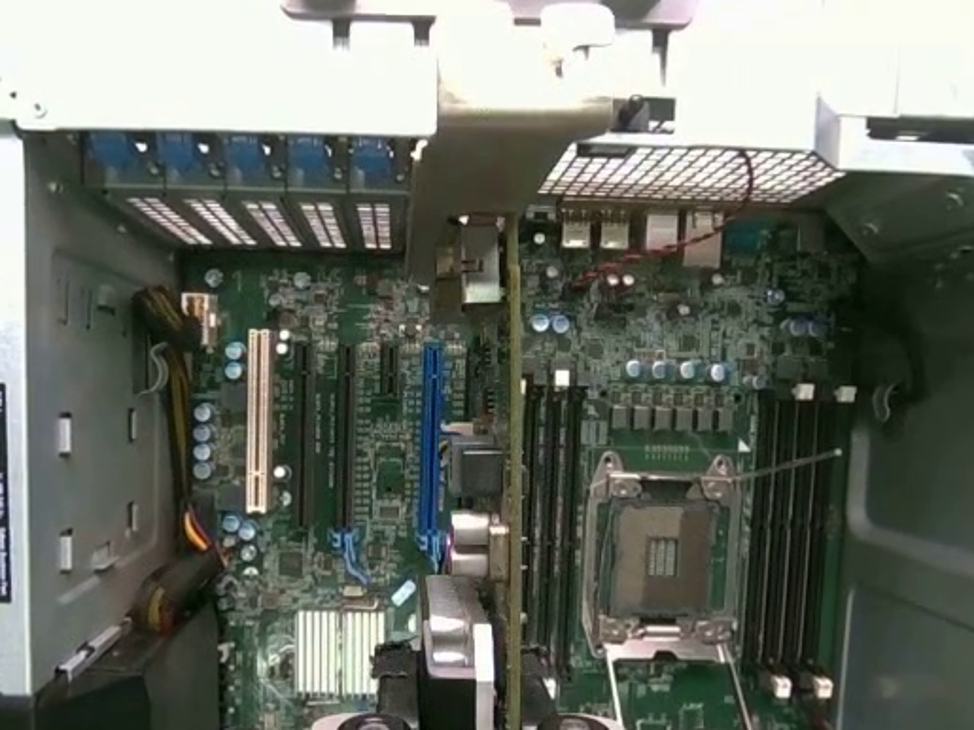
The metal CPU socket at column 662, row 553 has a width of 4.7 cm.
